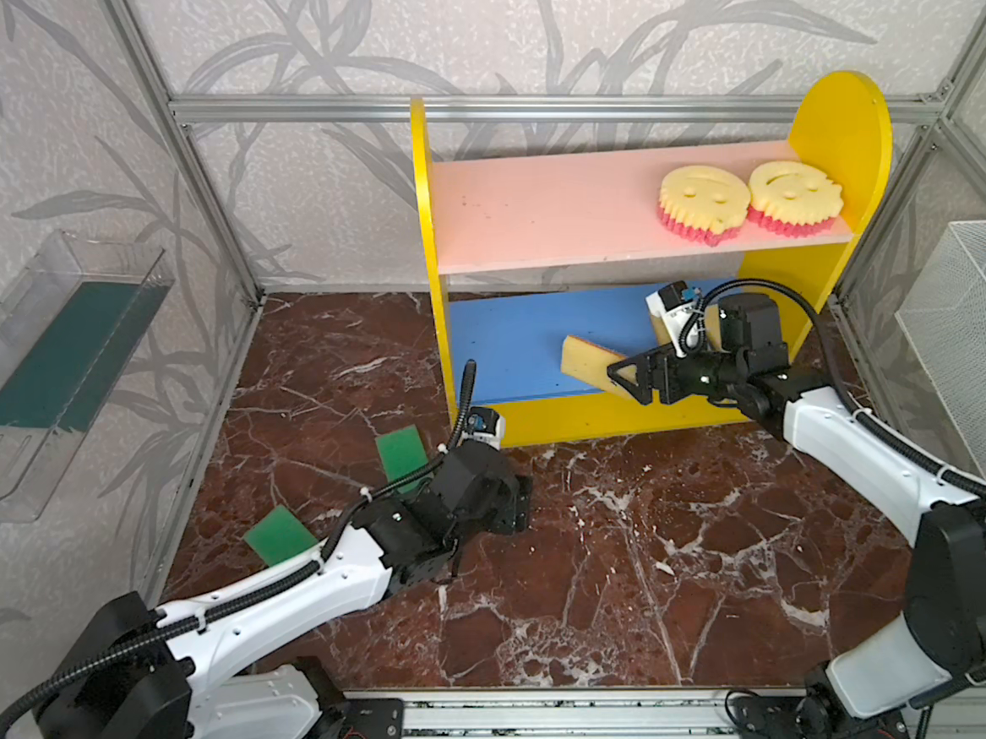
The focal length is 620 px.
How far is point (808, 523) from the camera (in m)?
0.933
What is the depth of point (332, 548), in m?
0.540
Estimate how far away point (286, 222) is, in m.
1.158
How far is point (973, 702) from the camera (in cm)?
78.7
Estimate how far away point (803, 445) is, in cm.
62.1
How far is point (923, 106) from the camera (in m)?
0.956
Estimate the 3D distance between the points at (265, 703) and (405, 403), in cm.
54.8
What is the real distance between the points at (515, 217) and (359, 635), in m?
0.585
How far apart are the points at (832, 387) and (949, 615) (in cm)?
22.7
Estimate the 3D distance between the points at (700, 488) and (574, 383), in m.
0.268
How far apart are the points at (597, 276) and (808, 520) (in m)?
0.589
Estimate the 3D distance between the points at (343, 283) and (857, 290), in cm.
103.9
